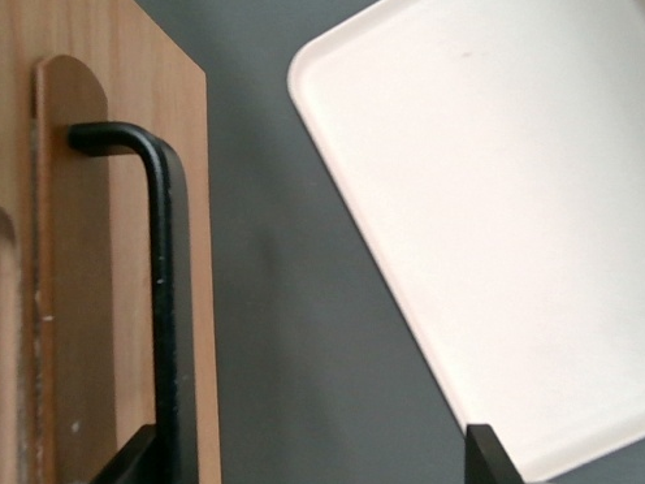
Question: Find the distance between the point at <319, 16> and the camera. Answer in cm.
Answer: 41.1 centimetres

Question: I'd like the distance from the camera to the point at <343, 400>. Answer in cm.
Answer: 38.6 centimetres

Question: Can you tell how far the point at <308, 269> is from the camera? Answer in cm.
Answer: 39.9 centimetres

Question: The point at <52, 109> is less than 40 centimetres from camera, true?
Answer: Yes

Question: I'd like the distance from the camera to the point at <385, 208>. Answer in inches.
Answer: 15.3 inches

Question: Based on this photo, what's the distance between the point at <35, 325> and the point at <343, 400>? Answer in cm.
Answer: 28.3 centimetres

